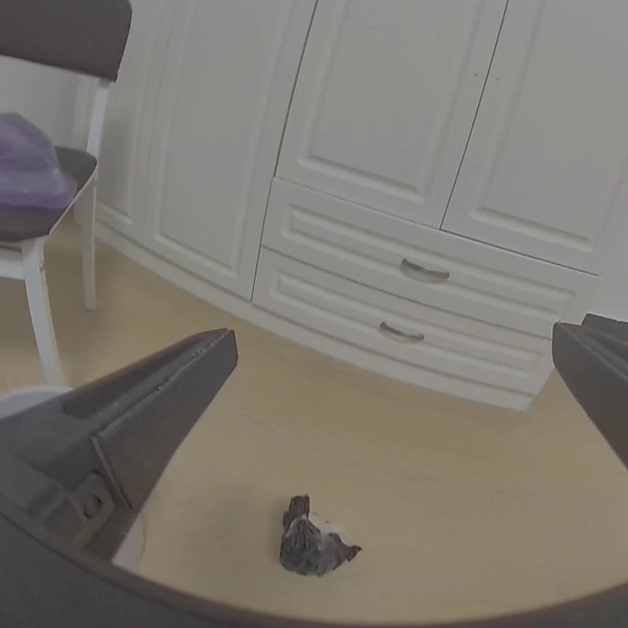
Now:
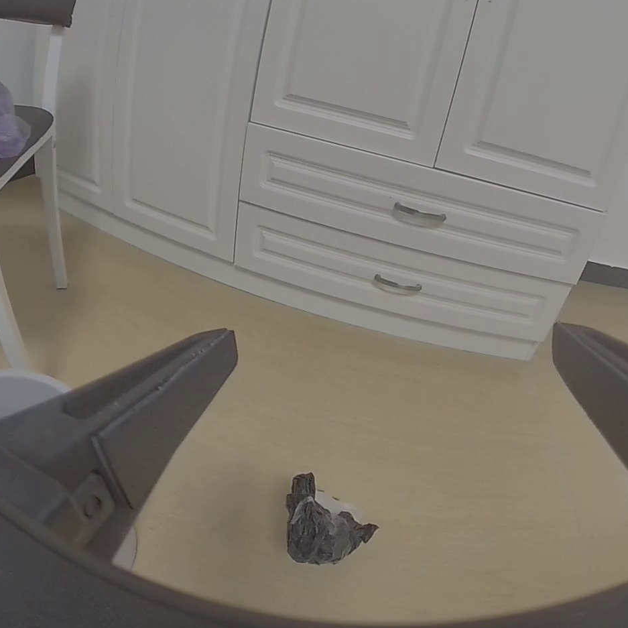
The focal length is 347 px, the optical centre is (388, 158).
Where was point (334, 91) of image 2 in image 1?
[352, 155]
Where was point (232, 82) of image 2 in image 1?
[261, 139]
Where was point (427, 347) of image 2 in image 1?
[427, 392]
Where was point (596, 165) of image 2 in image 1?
[593, 231]
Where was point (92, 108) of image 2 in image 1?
[130, 148]
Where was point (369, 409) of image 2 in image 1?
[366, 445]
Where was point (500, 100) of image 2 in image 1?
[504, 170]
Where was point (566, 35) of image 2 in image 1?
[568, 111]
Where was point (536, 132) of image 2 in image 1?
[536, 200]
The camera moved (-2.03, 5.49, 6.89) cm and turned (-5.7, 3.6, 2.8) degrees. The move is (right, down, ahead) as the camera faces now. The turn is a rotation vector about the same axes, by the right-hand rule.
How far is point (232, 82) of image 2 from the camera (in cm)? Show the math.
Match in image 1: (261, 139)
Lens distortion: too large to triangulate
Estimated depth ≈ 68.9 cm
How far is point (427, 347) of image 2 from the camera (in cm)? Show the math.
Match in image 1: (427, 392)
Lens distortion: too large to triangulate
Estimated depth ≈ 79.1 cm
